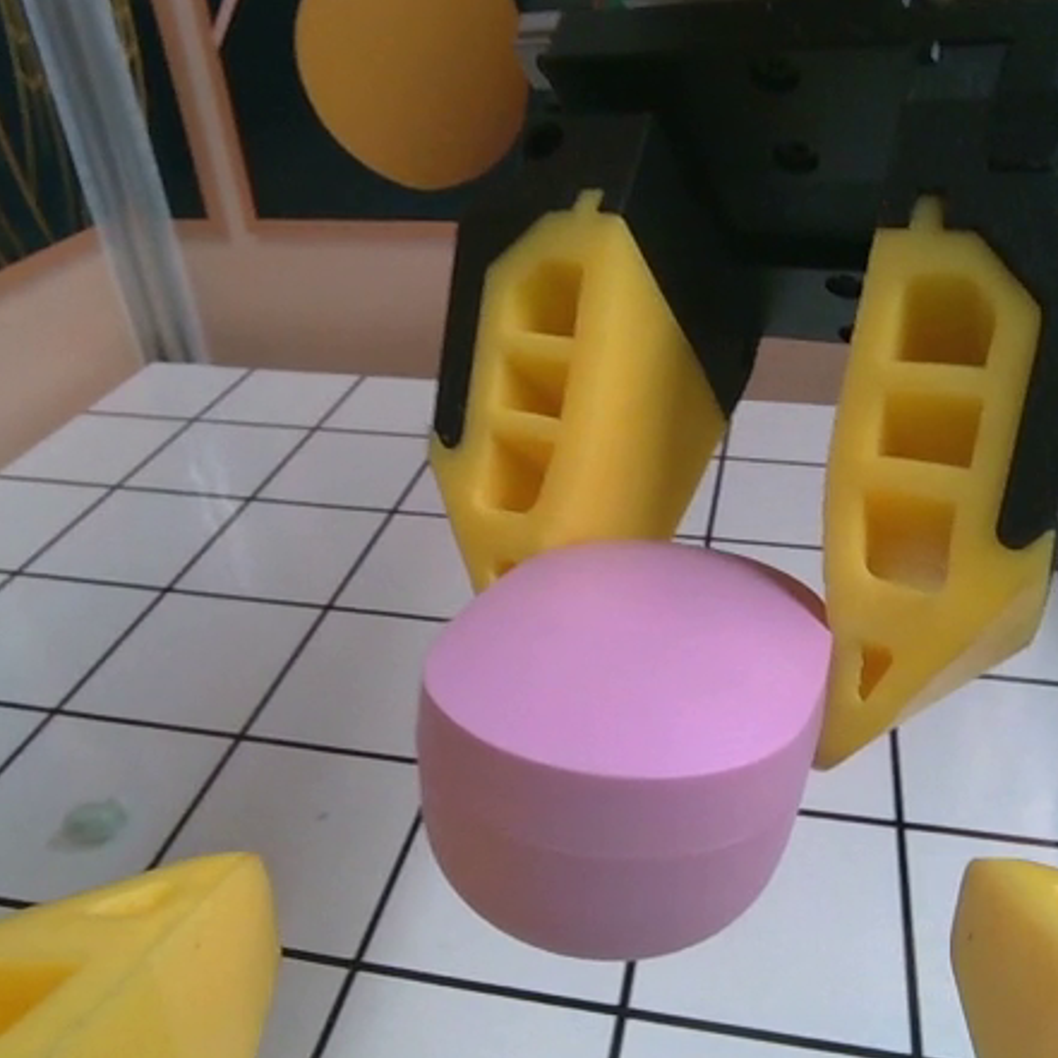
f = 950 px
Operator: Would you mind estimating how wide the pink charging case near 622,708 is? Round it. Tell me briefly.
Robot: Width-wise, the pink charging case near 622,708 comes in at 0.04 m.
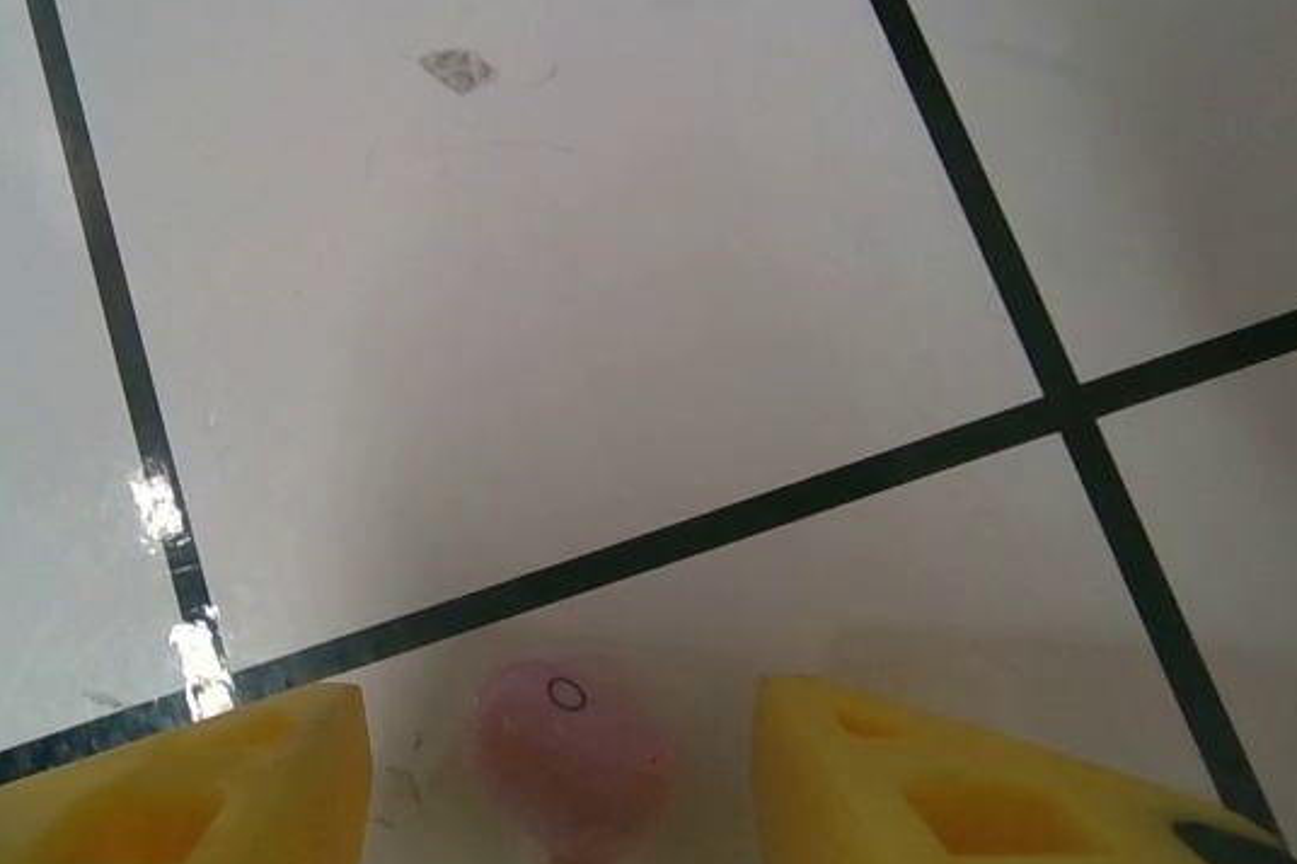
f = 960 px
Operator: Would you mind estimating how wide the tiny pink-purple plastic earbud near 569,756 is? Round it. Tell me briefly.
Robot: Width-wise, the tiny pink-purple plastic earbud near 569,756 comes in at 0.02 m.
